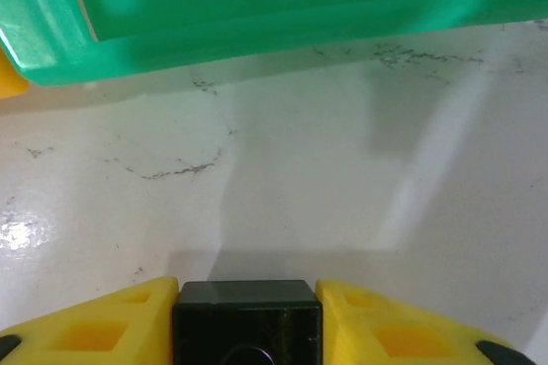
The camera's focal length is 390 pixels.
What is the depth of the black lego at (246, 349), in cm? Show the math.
True size ≈ 3.1 cm
Edge pixels: (173, 349), (320, 349)
Size in the image = 320 − 173 = 147 px
Depth = focal length × true size / size in the image = 390 × 3.1 / 147 = 8.2 cm
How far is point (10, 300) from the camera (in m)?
0.103
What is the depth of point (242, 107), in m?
0.105
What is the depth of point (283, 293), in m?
0.091
